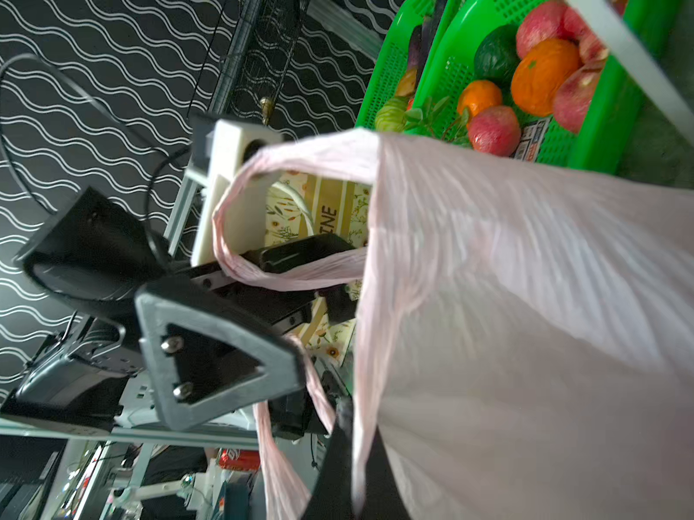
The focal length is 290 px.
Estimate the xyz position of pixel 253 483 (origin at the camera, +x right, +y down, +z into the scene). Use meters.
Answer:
(-0.255, 0.577, 0.826)

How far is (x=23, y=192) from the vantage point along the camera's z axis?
21.97 inches

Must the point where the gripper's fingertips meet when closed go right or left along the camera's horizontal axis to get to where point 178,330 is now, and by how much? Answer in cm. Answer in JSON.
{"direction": "left", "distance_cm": 7.6}

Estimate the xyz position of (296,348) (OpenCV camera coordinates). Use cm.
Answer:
(-1.9, 3.2, 11.3)

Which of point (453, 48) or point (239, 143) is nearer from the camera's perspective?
point (239, 143)

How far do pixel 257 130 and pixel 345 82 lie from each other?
0.701m

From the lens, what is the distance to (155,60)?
602 mm

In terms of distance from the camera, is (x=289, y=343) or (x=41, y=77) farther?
(x=41, y=77)

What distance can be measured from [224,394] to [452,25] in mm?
490

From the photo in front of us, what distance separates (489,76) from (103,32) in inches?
28.08

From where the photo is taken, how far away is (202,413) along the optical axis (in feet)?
0.432

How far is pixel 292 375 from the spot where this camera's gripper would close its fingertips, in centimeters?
2.6

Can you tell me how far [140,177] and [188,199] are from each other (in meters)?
0.099

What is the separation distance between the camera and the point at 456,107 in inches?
16.29

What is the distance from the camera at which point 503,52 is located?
1.152 feet

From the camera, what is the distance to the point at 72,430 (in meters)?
0.378

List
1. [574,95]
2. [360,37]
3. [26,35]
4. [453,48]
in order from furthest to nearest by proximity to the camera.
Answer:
1. [360,37]
2. [26,35]
3. [453,48]
4. [574,95]

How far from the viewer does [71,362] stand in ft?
0.903

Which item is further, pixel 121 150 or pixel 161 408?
pixel 121 150

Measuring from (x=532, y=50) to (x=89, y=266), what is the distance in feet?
1.410

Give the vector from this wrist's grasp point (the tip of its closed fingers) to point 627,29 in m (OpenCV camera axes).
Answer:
(0.147, -0.162, 0.051)

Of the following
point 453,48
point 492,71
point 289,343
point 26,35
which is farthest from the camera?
point 26,35

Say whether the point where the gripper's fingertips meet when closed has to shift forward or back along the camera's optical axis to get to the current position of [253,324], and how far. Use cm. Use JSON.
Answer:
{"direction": "forward", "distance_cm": 2.1}

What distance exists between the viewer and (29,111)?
21.37 inches

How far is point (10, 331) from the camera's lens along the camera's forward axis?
0.582 meters

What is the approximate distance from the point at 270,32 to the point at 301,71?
97 mm

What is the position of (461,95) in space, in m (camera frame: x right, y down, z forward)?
(0.154, -0.208, 0.383)
